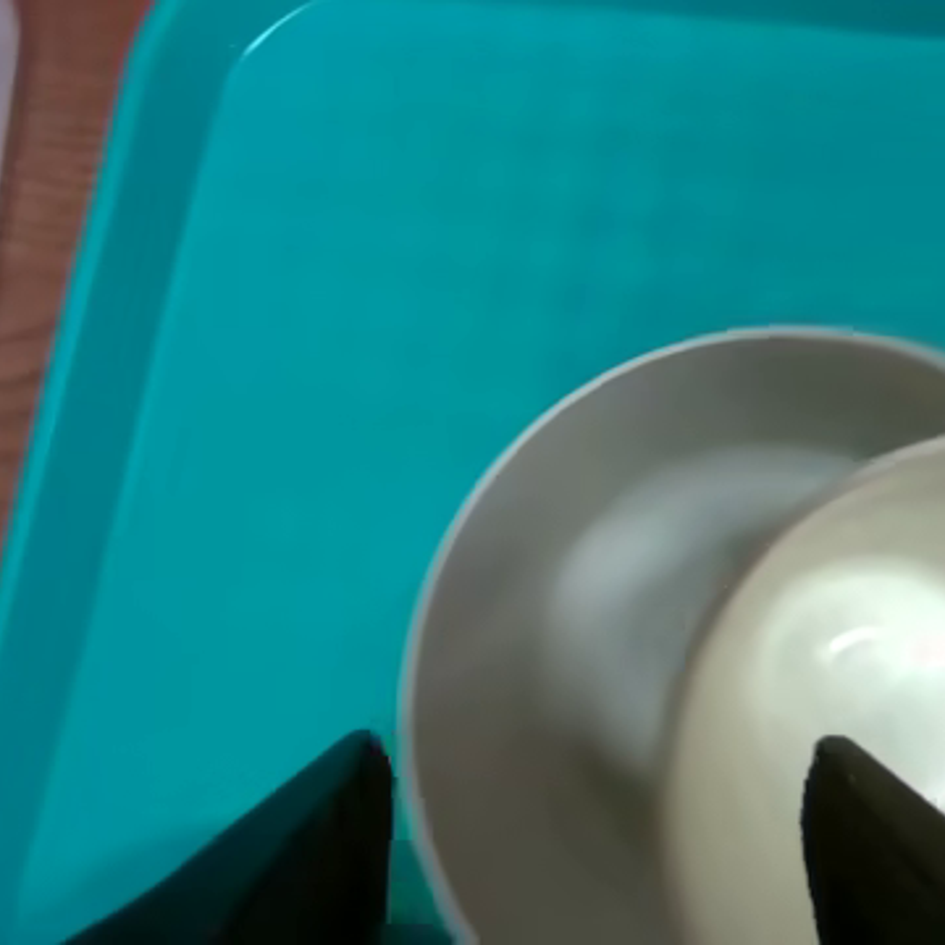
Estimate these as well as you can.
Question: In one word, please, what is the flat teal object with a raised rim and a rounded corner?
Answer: Tray

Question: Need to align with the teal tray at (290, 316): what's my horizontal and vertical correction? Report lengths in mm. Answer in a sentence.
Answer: Shift it 73 mm left and 20 mm up.

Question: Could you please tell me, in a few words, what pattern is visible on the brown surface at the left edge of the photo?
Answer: Wood grain

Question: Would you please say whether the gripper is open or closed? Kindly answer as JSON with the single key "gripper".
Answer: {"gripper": "open"}

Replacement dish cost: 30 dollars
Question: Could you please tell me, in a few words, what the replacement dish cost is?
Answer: 30 dollars

